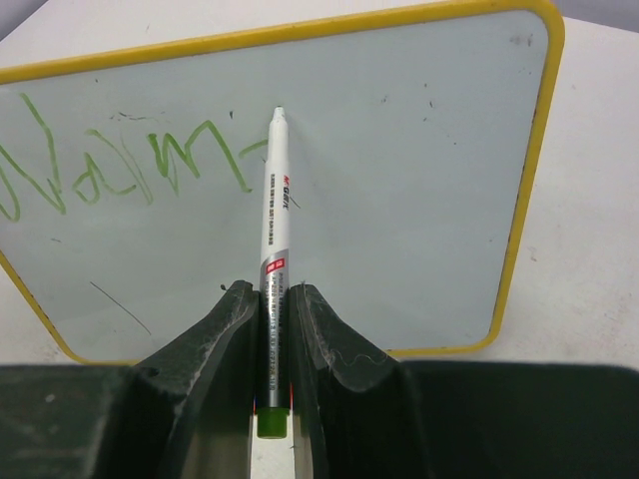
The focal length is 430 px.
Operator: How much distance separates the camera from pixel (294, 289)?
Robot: Depth: 0.131 meters.
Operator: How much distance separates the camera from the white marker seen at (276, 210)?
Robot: Depth: 0.149 meters.
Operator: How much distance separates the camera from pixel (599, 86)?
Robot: Depth: 0.412 meters.
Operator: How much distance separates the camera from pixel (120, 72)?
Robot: Depth: 0.181 meters.
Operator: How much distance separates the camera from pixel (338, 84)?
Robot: Depth: 0.188 meters.
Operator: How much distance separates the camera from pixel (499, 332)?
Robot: Depth: 0.317 meters.
